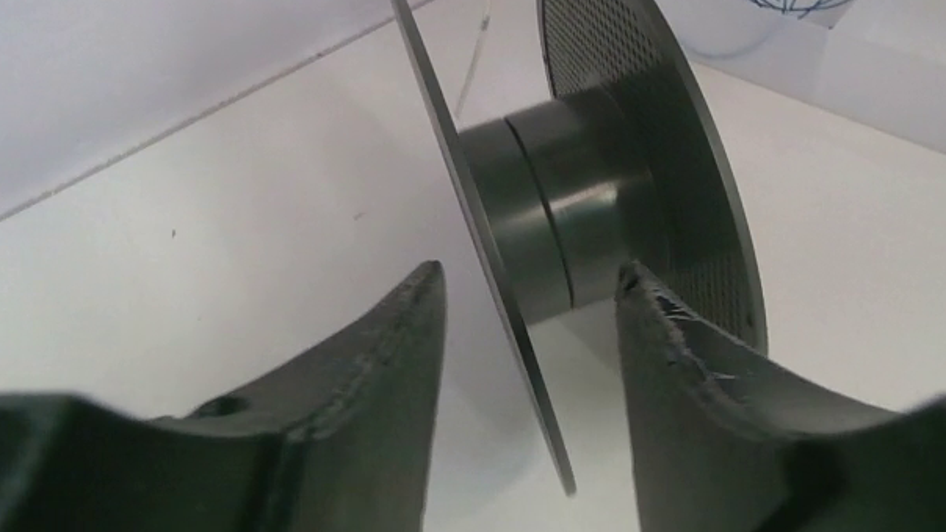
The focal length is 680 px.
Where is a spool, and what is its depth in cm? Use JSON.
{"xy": [591, 179], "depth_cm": 21.5}
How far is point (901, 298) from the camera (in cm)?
32.9
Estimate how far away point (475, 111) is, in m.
0.467
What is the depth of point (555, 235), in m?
0.213
